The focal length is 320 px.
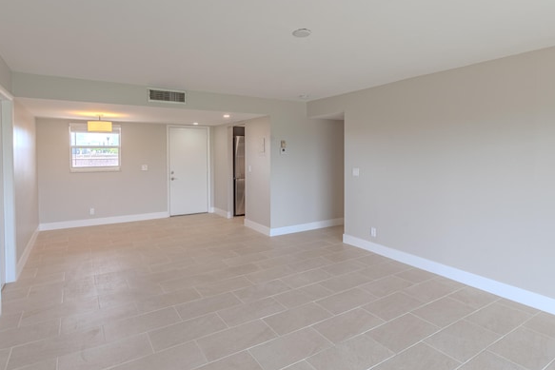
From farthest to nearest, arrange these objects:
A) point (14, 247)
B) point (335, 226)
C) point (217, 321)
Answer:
point (335, 226), point (14, 247), point (217, 321)

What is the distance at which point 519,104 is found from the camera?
126 inches

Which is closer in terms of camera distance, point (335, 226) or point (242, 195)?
point (335, 226)

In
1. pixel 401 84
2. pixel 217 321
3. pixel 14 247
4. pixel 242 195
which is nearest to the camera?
pixel 217 321

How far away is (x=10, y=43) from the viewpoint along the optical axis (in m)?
2.73

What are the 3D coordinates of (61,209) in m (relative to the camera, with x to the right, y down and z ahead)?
(-4.27, 0.49, 6.21)

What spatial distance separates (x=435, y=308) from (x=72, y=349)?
3109 millimetres

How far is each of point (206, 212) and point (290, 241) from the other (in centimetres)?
330

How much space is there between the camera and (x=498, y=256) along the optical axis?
11.2ft

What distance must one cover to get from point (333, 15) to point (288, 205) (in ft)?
13.1

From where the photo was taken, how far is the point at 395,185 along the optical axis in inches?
175

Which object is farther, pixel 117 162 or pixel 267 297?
pixel 117 162

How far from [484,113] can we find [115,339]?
408 cm

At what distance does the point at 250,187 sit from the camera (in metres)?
6.37

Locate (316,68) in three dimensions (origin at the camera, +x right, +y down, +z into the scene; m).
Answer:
(0.44, -1.32, 3.64)

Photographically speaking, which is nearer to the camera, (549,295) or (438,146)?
(549,295)

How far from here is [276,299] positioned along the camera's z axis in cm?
324

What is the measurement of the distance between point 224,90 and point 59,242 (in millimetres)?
3750

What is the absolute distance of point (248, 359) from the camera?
229cm

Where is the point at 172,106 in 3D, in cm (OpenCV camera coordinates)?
(-154, -116, 468)

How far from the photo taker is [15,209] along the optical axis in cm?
372

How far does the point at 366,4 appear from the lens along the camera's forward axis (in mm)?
2139

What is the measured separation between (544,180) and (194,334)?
3.42m
